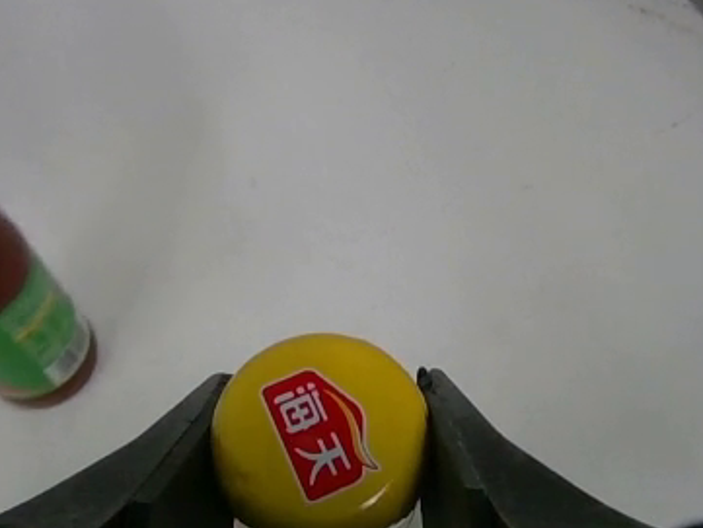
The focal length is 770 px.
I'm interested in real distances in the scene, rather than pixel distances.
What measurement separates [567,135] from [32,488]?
32.7 cm

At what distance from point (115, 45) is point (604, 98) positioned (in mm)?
304

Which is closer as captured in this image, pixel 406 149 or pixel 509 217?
pixel 509 217

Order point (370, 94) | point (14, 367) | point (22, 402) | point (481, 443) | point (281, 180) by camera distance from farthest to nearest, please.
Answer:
point (370, 94) > point (281, 180) > point (22, 402) > point (14, 367) > point (481, 443)

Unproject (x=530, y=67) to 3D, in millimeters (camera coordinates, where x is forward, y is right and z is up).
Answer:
(459, 106, 117)

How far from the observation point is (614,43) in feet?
1.529

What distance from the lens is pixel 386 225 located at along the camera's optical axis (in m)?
0.405

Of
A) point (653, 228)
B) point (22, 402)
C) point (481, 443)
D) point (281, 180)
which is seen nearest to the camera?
point (481, 443)

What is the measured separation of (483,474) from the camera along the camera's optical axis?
0.298ft

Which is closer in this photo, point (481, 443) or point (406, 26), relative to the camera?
point (481, 443)

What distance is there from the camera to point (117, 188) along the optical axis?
0.432m

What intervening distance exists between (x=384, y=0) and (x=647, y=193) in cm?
21.1

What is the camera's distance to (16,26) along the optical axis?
1.685 feet

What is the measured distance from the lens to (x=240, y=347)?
0.372 metres

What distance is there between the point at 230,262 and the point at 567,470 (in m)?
0.193

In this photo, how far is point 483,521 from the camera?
77 millimetres

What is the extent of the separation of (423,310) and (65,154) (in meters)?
0.230

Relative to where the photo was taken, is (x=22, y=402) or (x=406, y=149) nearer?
(x=22, y=402)

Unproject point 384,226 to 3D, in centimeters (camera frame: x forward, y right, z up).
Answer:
(40.4, 1.7, 1.9)

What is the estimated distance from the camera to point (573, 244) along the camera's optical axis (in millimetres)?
391

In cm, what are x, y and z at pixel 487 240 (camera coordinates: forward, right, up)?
(39.5, 7.0, 1.2)

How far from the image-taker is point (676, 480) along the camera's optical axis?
0.323 metres

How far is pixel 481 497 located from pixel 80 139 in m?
0.420
